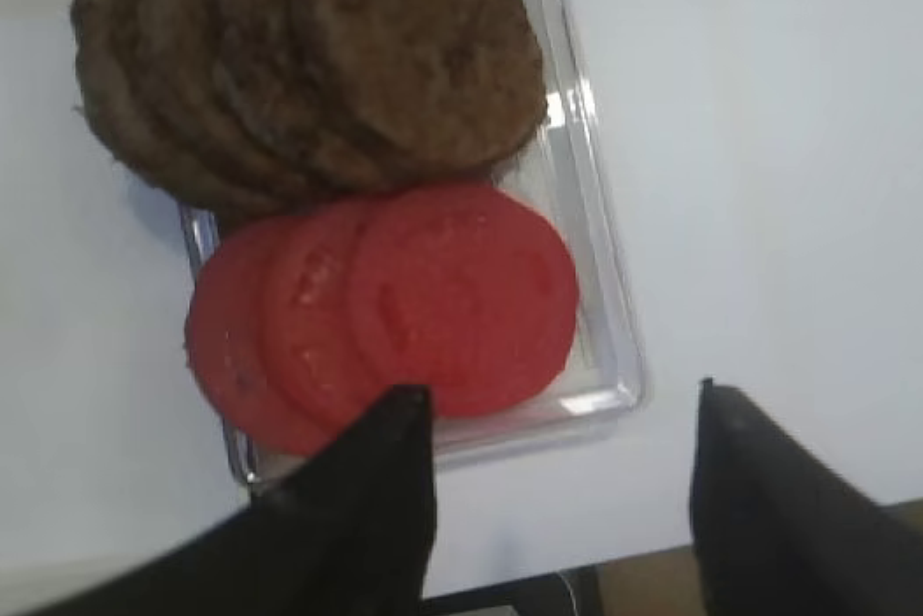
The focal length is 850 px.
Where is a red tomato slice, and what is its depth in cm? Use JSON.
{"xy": [462, 292], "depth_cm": 28.6}
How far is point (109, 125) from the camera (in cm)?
24.3
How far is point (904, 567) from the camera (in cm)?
7.2
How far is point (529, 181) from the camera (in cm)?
31.4
